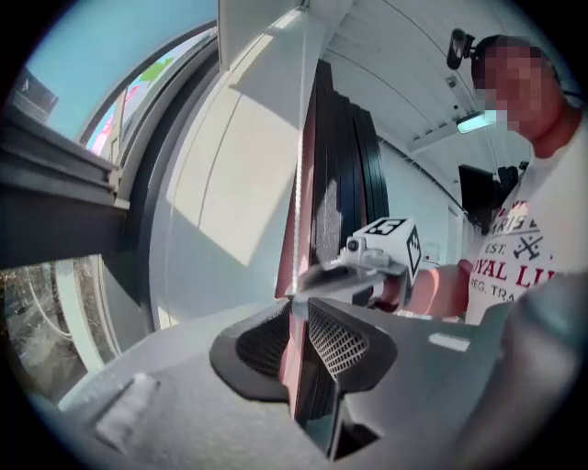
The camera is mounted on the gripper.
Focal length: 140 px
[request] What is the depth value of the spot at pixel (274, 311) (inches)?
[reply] 3.1 in
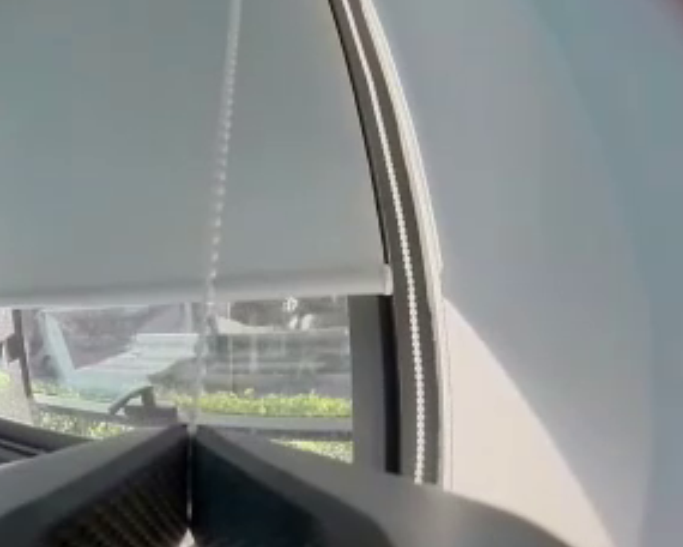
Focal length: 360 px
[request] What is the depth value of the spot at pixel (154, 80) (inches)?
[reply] 15.0 in
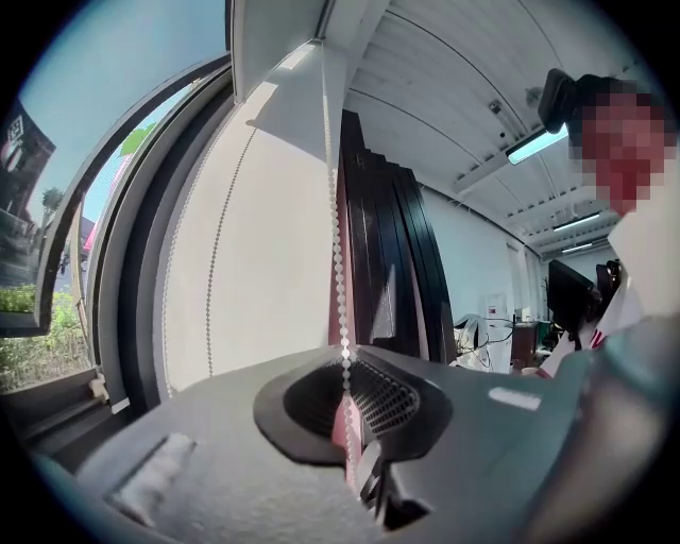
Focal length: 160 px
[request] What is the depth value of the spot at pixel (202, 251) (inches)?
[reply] 7.0 in
